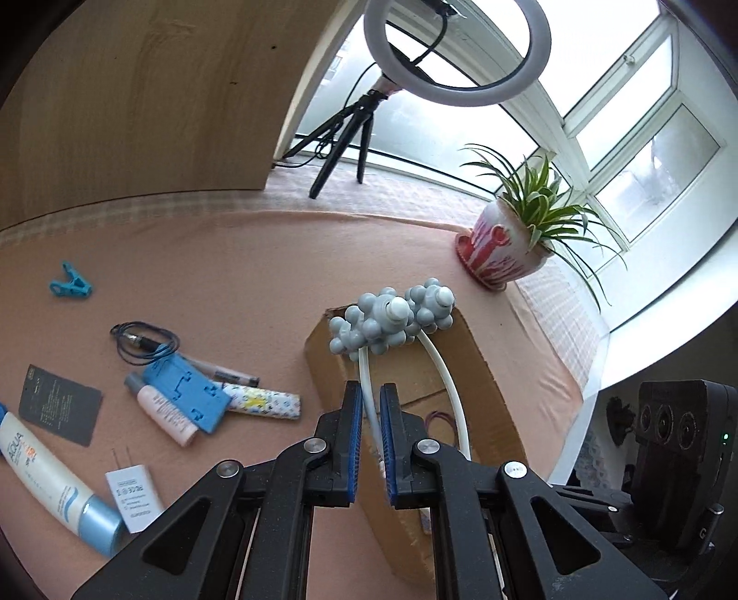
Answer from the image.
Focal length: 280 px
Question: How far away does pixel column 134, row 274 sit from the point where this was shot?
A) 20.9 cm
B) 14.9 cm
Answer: A

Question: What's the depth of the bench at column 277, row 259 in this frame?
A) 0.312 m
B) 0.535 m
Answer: A

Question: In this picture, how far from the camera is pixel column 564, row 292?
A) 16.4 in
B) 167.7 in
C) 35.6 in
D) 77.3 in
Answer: C

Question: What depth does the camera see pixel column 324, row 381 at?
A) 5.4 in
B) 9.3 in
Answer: B

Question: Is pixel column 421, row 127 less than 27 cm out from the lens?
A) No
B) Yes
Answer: A

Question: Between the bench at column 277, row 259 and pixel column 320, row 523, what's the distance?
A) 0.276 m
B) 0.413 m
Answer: A

